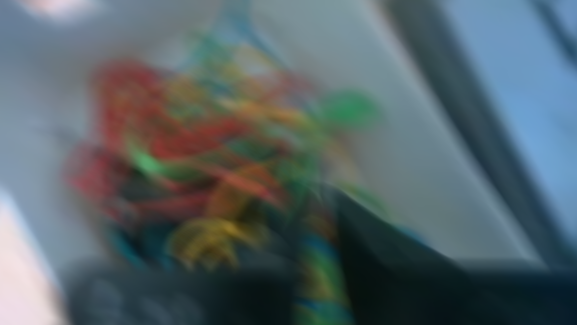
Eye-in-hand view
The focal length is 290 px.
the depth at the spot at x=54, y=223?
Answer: 115 mm.
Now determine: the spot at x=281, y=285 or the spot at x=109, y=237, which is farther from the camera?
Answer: The spot at x=109, y=237.
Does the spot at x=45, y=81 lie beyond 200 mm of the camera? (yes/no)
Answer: No.
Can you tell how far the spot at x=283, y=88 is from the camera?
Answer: 158 mm.
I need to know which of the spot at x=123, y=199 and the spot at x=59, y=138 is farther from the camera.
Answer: The spot at x=59, y=138.
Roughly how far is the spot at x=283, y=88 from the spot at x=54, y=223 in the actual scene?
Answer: 119 mm.
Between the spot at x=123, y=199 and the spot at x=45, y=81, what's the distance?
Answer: 67 mm.
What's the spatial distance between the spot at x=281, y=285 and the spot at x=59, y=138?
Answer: 159 mm.
